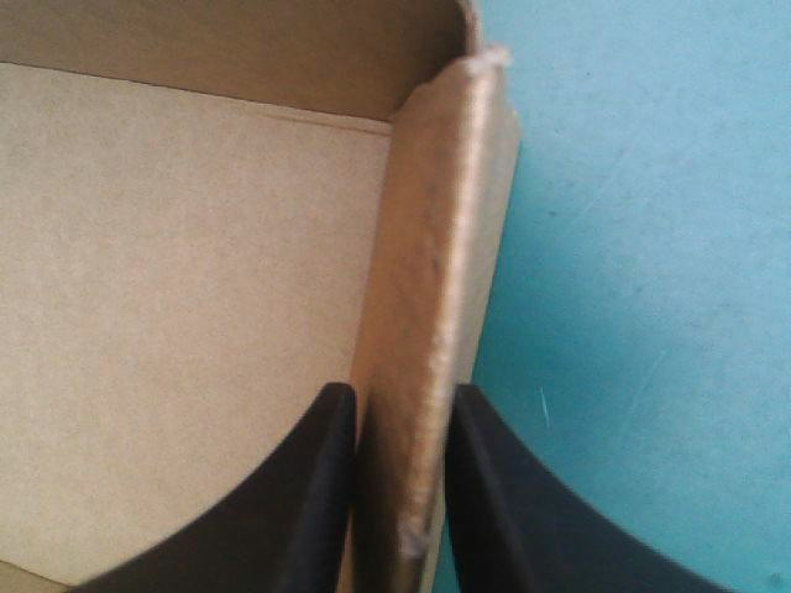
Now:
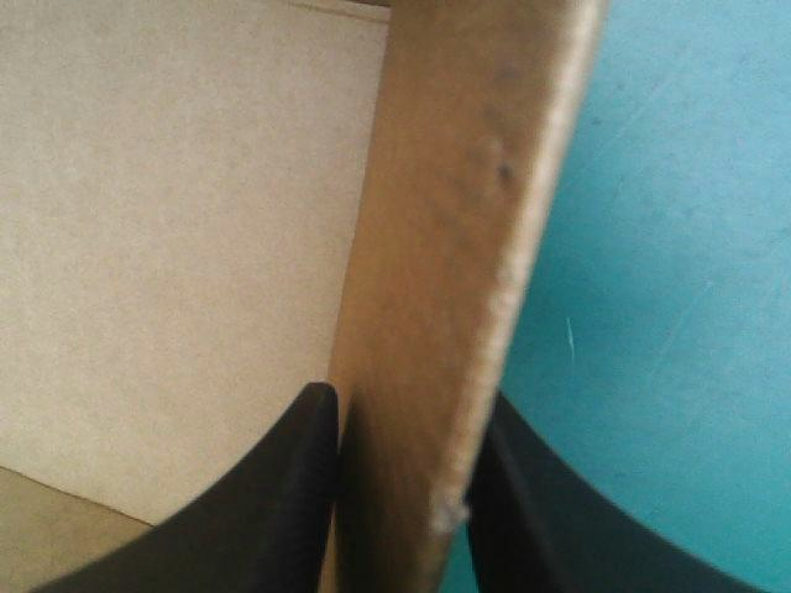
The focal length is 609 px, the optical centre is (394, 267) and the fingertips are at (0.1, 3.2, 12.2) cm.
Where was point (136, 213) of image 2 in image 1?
[135, 302]
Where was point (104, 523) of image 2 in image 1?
out of view
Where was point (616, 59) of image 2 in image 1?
[567, 162]
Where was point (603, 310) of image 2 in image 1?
[571, 379]
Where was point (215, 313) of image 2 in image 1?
[207, 393]
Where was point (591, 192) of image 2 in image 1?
[553, 273]
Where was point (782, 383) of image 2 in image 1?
[736, 443]
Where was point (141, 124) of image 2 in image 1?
[140, 223]
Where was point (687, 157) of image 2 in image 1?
[633, 243]
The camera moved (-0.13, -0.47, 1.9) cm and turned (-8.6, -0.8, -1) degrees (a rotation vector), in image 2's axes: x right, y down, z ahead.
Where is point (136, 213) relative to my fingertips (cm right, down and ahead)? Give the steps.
Match in image 1: (135, 302)
Lens distortion: small
With the camera's turn undone = (135, 302) rotated by (8.6, 0.8, 1) degrees = (144, 206)
Parallax in x = 144 - 136 = 8 px, too small to triangulate
Estimated depth ≈ 18.7 cm
Right of the camera = (x - centre x) × depth / focal length = (136 - 394) × 18.7 / 609 = -7.9 cm
Down from the camera = (y - centre y) × depth / focal length = (213 - 267) × 18.7 / 609 = -1.7 cm
Offset = (right, down, depth) - fingertips = (-7.9, -1.7, 18.7) - (0.1, 3.2, 12.2) = (-8.0, -4.9, 6.5) cm
Would the fingertips close on that exact spot? no
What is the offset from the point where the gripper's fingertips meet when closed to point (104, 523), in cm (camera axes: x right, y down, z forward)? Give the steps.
Match in image 1: out of view, so can't triangulate
Estimated depth ≈ 20.7 cm
Right of the camera ≈ -9.7 cm
Down from the camera ≈ 8.6 cm
Offset = (right, down, depth) - fingertips = (-9.7, 8.6, 20.7) - (0.1, 3.2, 12.2) = (-9.8, 5.4, 8.5) cm
Would the fingertips close on that exact spot? no
